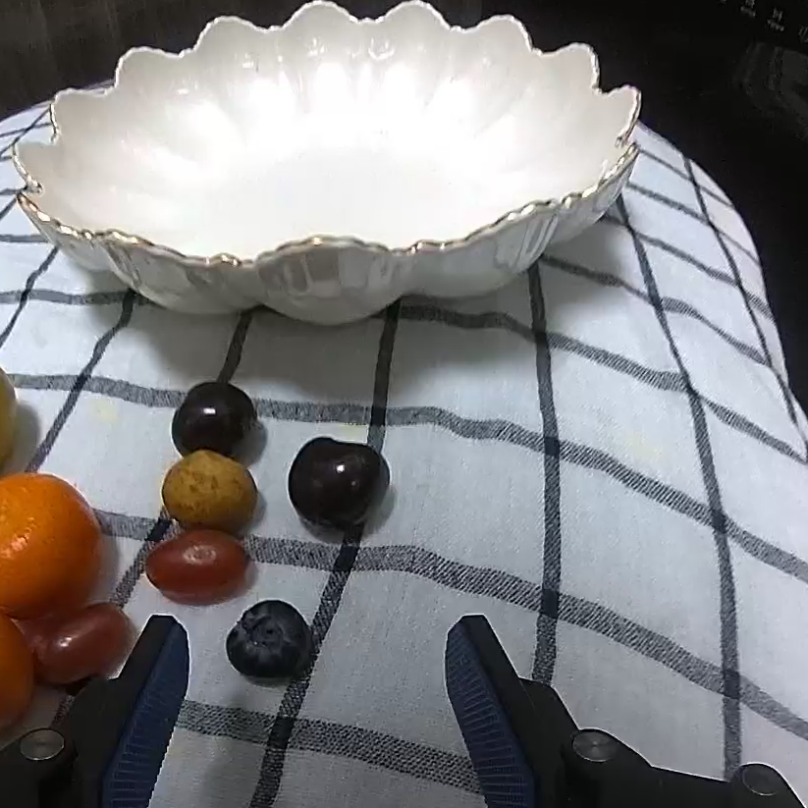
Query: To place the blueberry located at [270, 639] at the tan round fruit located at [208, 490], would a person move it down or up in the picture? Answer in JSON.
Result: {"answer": "up"}
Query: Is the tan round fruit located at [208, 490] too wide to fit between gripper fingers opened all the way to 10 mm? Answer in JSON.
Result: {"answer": true}
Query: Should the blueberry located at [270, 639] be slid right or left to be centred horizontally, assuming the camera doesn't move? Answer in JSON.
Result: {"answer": "right"}
